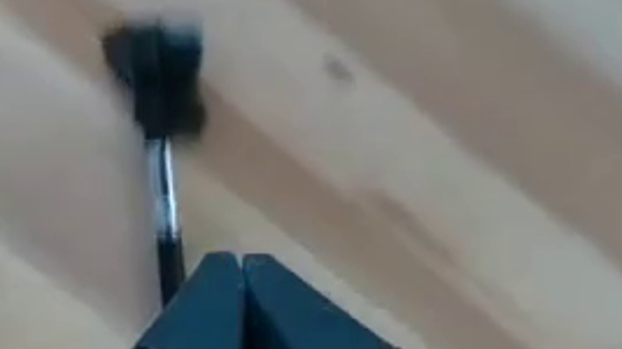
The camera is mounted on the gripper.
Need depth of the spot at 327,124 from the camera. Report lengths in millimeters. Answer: 180 millimeters or so.
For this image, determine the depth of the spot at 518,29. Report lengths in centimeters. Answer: 18.5 centimeters or so.
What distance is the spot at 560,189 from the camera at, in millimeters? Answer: It's 191 millimeters away.
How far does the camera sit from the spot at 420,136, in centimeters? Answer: About 18.4 centimeters from the camera.
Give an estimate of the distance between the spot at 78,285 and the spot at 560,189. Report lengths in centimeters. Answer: roughly 11.6 centimeters
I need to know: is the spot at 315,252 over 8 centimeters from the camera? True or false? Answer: True.
